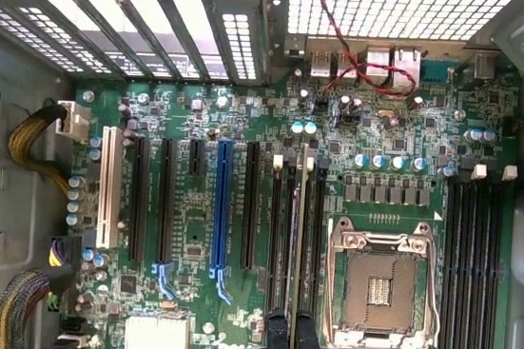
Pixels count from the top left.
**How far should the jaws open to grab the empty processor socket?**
Around 4.8 centimetres.

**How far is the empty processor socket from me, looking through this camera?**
Around 26.5 centimetres.

